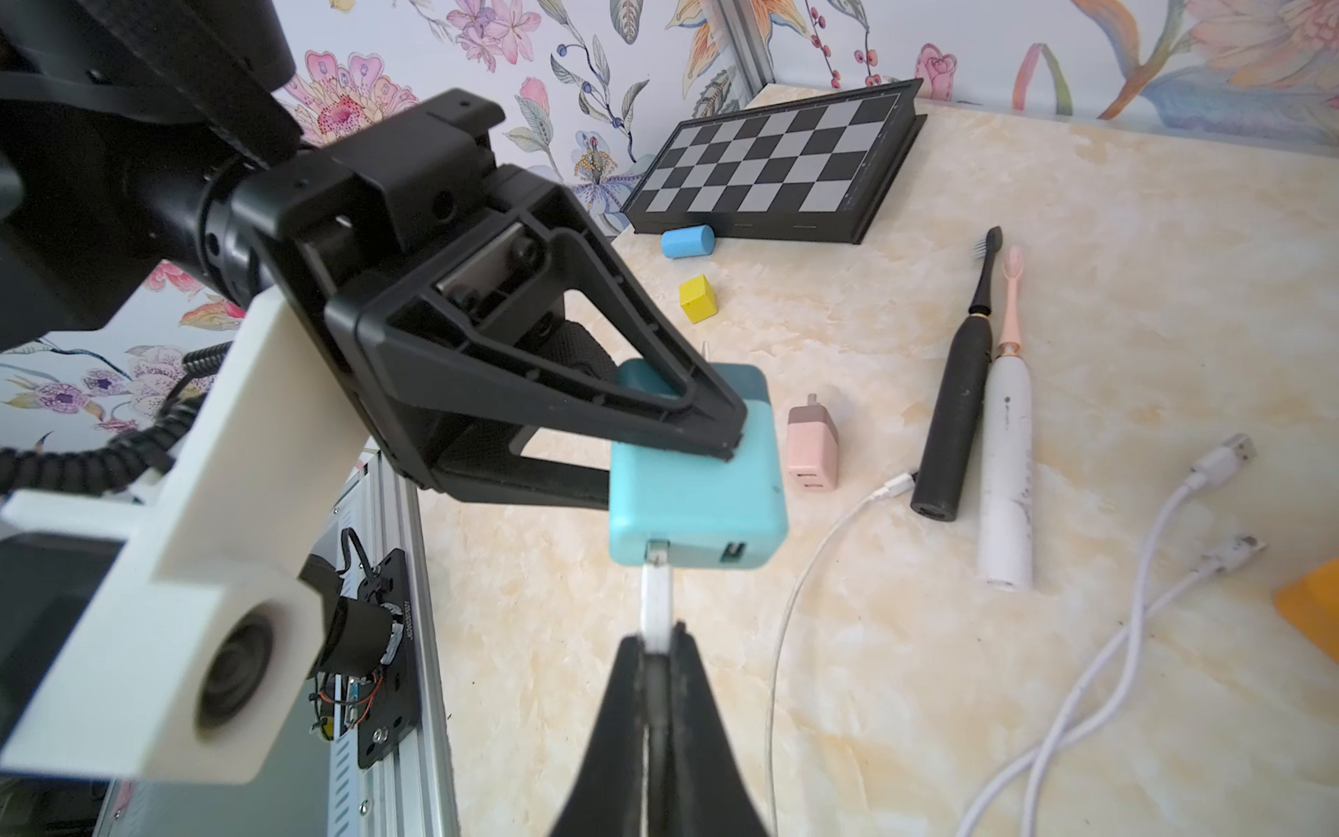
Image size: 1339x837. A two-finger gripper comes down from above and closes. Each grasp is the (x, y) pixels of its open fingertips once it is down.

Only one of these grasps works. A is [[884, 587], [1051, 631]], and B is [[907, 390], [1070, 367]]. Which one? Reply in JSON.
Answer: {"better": "B", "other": "misses"}

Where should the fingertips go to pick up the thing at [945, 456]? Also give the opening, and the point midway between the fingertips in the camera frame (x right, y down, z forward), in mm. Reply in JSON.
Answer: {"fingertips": [[927, 382], [1052, 381]], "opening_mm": 68, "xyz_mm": [219, -13, 309]}

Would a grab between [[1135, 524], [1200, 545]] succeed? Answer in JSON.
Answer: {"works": false, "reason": "slips"}

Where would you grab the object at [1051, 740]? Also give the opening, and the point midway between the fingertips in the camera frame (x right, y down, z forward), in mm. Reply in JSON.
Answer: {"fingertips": [[1080, 618], [1177, 673]], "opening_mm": 34, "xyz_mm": [221, 106, 219]}

